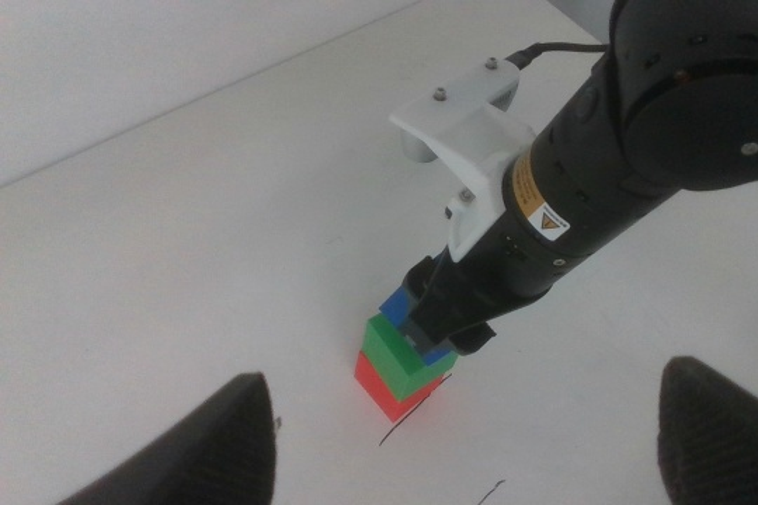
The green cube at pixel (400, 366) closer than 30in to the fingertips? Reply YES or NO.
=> YES.
